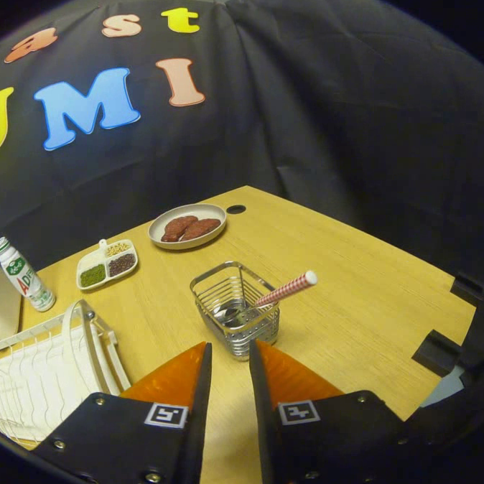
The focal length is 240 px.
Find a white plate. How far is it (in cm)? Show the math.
Location: (200, 210)
Opposite edges: (148, 234), (226, 219)
Span in the image = sqrt((226 - 148)^2 + (234 - 219)^2) = 79 px
Actual span ≈ 18.4 cm
Depth = focal length * actual span / span in the image = 240 * 18.4 / 79 = 55.9 cm
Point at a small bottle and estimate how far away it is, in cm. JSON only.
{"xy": [34, 285], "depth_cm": 33.1}
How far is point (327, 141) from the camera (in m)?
0.779
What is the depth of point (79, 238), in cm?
67.8
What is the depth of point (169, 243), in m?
0.447
